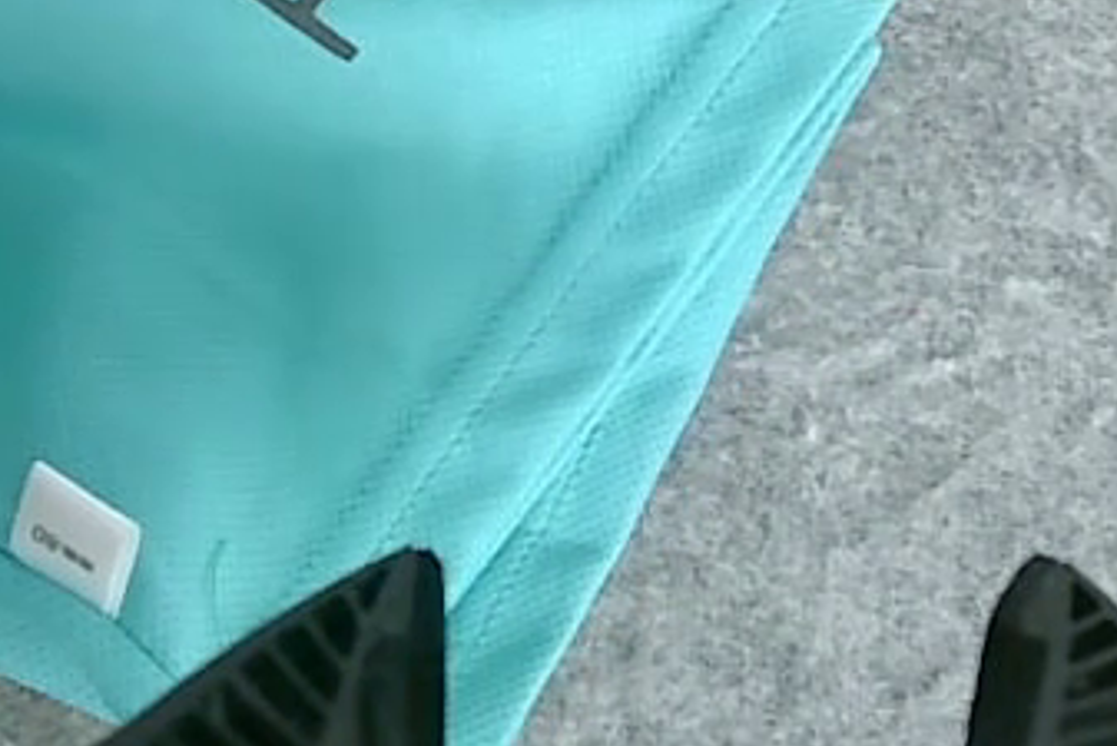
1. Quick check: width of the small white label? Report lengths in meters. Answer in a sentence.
The physical width of the small white label comes out to 0.011 m.
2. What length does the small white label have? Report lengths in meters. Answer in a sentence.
The true length of the small white label, not its pixel size, is 0.016 m.
